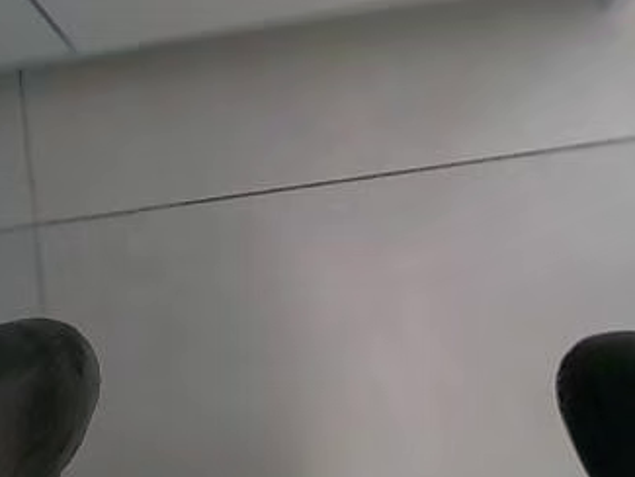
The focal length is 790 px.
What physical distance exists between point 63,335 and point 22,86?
64.0 cm

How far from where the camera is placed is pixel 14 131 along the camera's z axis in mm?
676

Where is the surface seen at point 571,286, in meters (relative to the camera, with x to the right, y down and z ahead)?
(0.199, 0.038, 0.636)

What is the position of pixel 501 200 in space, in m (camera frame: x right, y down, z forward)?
(0.146, -0.030, 0.647)

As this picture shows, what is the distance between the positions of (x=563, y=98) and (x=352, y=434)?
318 mm

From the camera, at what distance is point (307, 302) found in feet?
2.10

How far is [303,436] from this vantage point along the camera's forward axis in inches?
24.57

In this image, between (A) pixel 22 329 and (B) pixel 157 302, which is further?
(B) pixel 157 302

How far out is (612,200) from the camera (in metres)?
0.65

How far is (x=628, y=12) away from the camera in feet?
2.18

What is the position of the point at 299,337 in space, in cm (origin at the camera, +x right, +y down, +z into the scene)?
(-1.5, 8.0, 63.6)

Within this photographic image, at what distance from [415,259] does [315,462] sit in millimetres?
180

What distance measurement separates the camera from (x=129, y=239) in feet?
2.14

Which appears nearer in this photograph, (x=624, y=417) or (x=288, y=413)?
(x=624, y=417)

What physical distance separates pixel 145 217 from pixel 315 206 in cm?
14.2

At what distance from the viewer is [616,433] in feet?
0.30

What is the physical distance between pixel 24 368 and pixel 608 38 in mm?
662

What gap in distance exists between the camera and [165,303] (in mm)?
644

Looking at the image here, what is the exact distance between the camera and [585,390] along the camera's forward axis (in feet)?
0.33

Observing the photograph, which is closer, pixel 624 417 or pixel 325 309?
pixel 624 417
